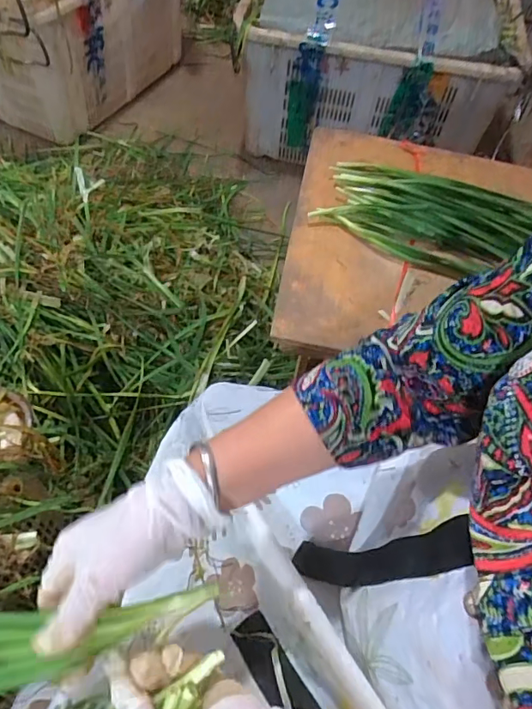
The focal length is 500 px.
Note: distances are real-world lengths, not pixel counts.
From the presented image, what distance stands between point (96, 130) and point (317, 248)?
978 millimetres

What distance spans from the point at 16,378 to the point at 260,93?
85.8 centimetres

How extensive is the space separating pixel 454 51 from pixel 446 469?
40.29 inches

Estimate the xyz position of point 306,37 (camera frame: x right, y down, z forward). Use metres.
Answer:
(0.086, -0.670, 1.025)

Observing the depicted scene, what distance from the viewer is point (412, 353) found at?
334 millimetres

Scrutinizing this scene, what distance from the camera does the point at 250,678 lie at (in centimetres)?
42.8

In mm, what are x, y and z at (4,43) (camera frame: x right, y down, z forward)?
(-546, -650, 1006)

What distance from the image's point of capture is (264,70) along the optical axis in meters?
1.12

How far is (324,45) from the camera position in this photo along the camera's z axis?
102.9 cm

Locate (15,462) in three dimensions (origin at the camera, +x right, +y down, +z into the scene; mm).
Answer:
(-269, 115, 539)

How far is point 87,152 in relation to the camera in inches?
50.31

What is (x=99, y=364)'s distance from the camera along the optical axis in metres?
0.86

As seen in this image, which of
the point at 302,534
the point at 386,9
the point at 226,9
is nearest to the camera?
the point at 302,534

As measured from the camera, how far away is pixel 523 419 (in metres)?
0.24

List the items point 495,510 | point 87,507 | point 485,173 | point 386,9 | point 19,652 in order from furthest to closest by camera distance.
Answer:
point 386,9 > point 87,507 > point 485,173 > point 19,652 > point 495,510

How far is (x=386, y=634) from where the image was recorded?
34.9 cm

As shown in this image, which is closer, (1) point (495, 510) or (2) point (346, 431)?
(1) point (495, 510)

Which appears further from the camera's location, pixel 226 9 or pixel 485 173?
pixel 226 9

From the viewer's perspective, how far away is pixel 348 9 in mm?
1042

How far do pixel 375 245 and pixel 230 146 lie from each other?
873 millimetres

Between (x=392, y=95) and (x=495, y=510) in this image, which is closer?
(x=495, y=510)

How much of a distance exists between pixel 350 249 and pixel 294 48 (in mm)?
658

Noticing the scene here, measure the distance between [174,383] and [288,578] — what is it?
51.8 centimetres
